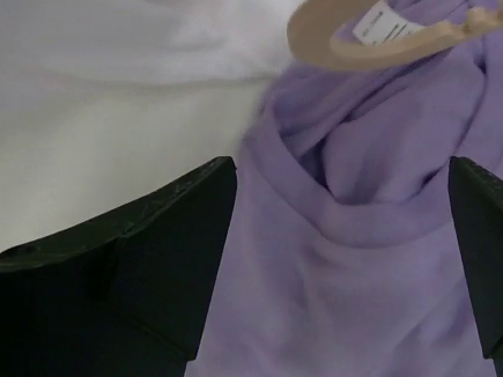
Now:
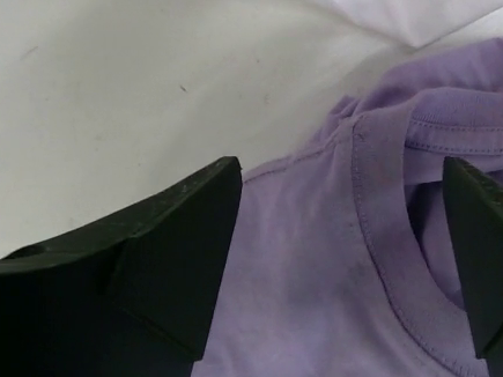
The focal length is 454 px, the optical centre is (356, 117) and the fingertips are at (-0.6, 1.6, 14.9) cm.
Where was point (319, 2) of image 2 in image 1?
[203, 79]
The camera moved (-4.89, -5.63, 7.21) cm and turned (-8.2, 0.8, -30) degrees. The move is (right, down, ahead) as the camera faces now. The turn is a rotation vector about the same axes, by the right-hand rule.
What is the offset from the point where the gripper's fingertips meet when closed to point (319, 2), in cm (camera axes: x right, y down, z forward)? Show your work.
In image 1: (203, 79)
Lens distortion: small
Corrected for the turn = (203, 79) rotated by (8.2, -0.8, 30) degrees = (249, -62)
Parallax in x = 249 - 319 = -70 px
Pixels from centre = 249 - 356 = -107 px
Depth = (focal length * move right - pixels from centre * move ahead) / parallax = (454 * (-4.89) - (-107) * 7.21) / (-70) = (-2220.06 - (-771.47)) / (-70) = -1448.59 / (-70) = 20.7 cm
Right of the camera = (x - centre x) * depth / focal length = (319 - 356) * 20.7 / 454 = -1.7 cm
Down from the camera = (y - centre y) * depth / focal length = (2 - 117) * 20.7 / 454 = -5.2 cm
Offset = (right, down, depth) - fingertips = (-1.7, -5.2, 20.7) - (-0.6, 1.6, 14.9) = (-1.1, -6.8, 5.8) cm
Between the fingers? no
